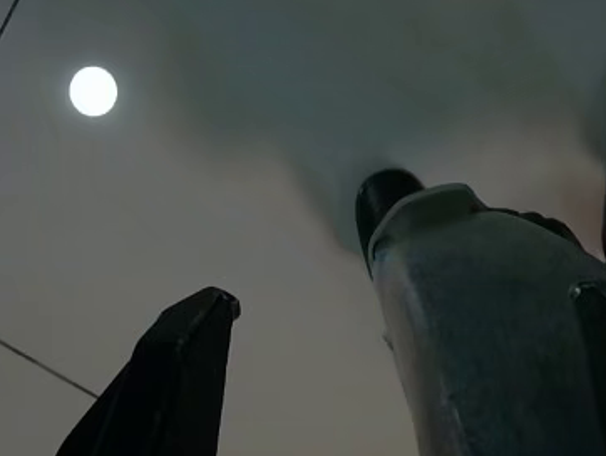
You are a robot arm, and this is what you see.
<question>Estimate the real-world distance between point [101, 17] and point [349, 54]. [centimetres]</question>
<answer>20.3cm.</answer>
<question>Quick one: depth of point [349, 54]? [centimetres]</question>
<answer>55.6cm.</answer>
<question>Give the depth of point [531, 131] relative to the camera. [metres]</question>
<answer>0.565m.</answer>
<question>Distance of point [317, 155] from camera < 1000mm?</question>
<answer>Yes.</answer>
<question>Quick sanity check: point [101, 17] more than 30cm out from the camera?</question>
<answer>Yes.</answer>
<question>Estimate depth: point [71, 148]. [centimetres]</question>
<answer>58.6cm.</answer>
